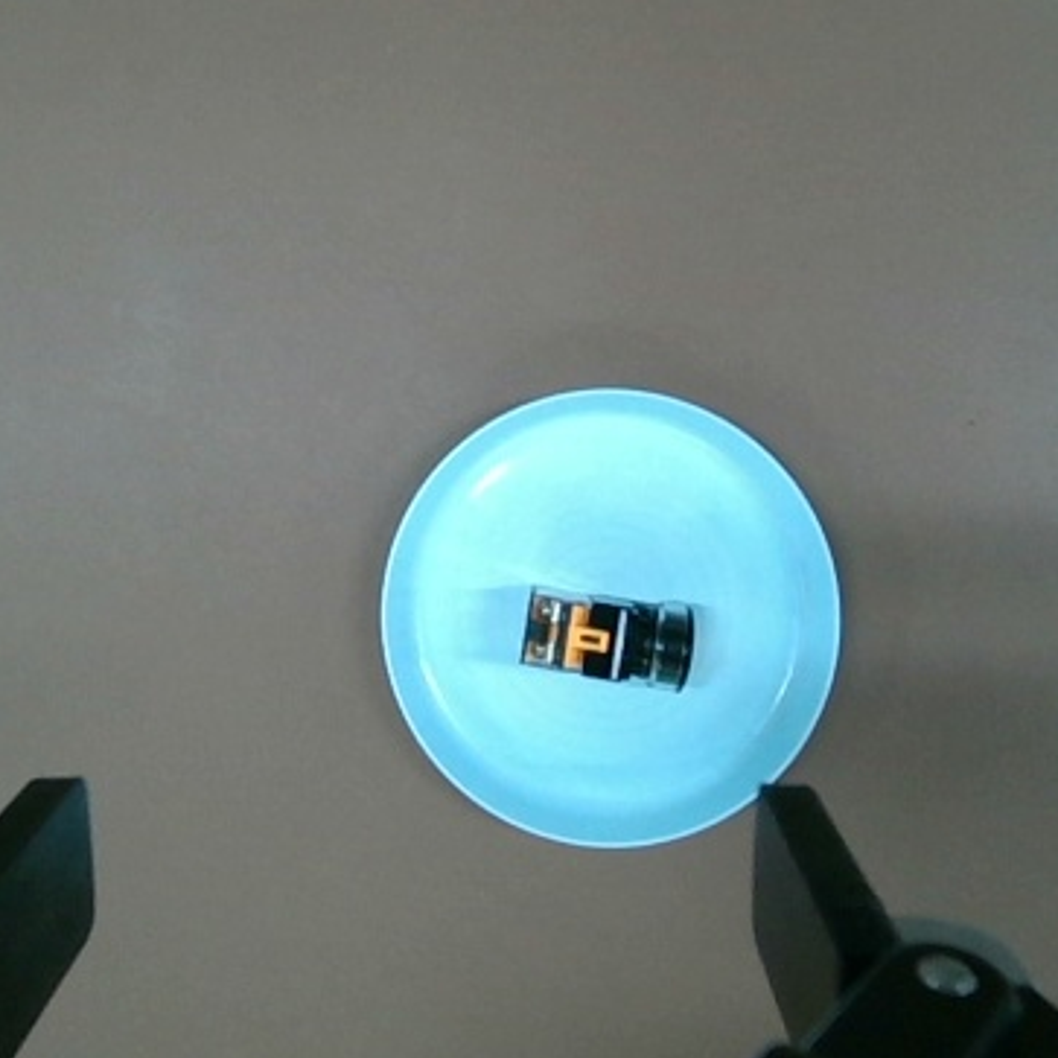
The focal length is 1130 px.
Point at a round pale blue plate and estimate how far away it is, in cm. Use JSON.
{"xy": [631, 494], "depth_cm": 47.5}
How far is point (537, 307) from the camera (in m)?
0.486
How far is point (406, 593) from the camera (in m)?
0.474
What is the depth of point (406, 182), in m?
0.492
